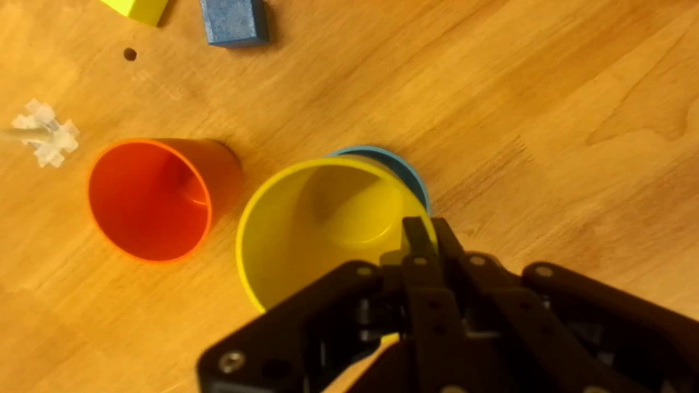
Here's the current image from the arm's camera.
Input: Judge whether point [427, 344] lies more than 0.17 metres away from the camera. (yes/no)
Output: no
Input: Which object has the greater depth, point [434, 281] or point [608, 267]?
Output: point [608, 267]
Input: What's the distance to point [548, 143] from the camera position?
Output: 0.289 metres
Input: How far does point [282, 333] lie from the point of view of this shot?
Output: 0.093 metres
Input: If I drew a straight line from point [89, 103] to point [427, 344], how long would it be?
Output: 0.334 metres
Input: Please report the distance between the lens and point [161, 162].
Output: 0.300 metres
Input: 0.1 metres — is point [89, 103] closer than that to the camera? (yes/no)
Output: no
